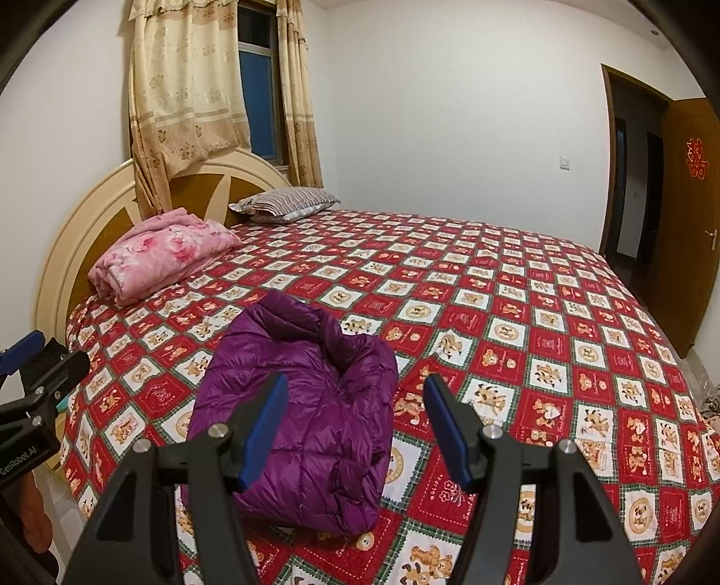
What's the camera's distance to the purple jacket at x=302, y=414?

24.4 centimeters

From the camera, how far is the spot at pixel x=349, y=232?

113.0 centimeters

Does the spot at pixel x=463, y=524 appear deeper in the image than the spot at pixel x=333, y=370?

No

